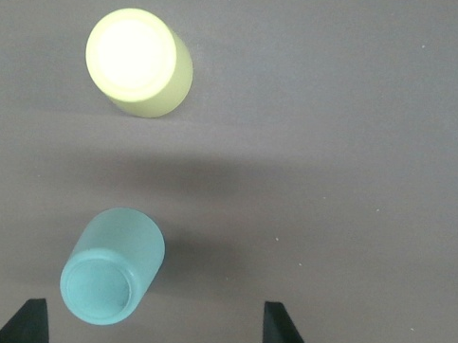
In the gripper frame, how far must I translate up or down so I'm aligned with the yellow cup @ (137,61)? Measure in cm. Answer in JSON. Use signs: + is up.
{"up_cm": 12.3}

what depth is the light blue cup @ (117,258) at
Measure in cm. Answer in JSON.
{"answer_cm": 24.6}

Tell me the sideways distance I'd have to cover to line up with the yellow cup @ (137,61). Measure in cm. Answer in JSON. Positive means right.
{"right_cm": -1.7}

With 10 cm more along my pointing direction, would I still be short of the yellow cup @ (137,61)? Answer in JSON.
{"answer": false}

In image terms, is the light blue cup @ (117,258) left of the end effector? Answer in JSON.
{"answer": true}

